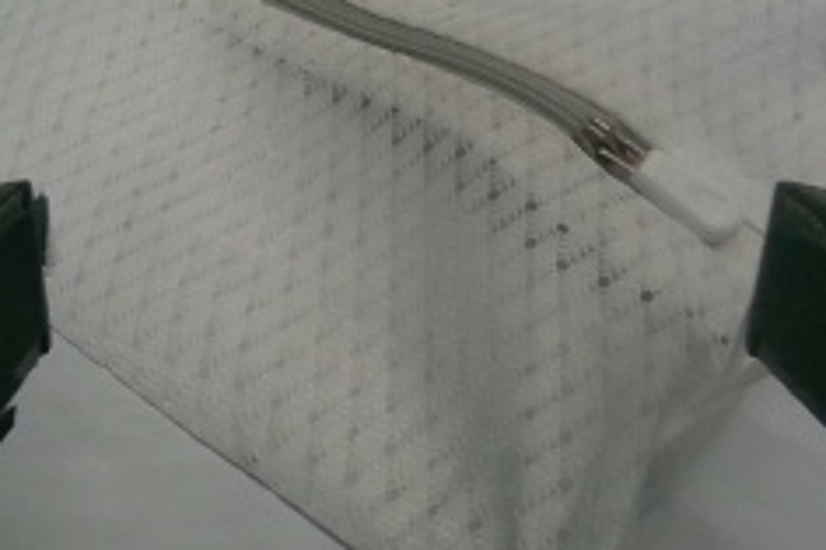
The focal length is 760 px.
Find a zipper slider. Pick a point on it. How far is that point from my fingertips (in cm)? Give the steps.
Where the fingertips would meet: at (391, 212), depth: about 11.2 cm
Zipper slider: at (691, 197), depth: about 14.7 cm
Ahead = object depth - fingertip depth = 14.7 - 11.2 = 3.5 cm
Right of the fingertips: about 6.1 cm
Down from the fingertips: about -0.1 cm
Total distance = sqrt(ahead^2 + right^2 + down^2) = sqrt(3.5^2 + 6.1^2 + (-0.1)^2) = 7.0 cm
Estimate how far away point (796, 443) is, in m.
0.135
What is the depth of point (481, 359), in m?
0.139
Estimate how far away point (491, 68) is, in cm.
16.4
